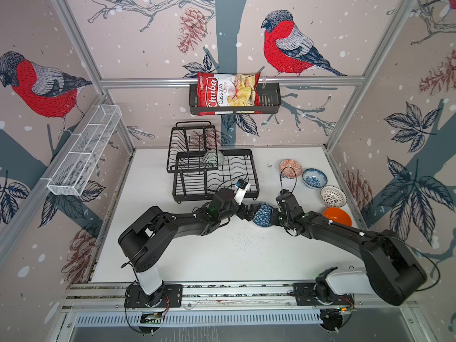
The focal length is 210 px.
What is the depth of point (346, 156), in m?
1.12
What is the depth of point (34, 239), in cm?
63.9
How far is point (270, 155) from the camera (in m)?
1.22
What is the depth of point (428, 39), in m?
0.68
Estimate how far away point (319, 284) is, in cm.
66.3
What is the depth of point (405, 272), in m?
0.43
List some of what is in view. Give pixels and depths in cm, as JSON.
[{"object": "red cassava chips bag", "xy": [214, 90], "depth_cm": 90.9}, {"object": "blue floral ceramic bowl", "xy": [314, 177], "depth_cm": 107.7}]
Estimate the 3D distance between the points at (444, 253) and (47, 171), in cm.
126.2
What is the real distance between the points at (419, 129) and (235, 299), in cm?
86.2
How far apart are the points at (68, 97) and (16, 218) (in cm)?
47.5
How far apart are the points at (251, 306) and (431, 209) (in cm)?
67.4
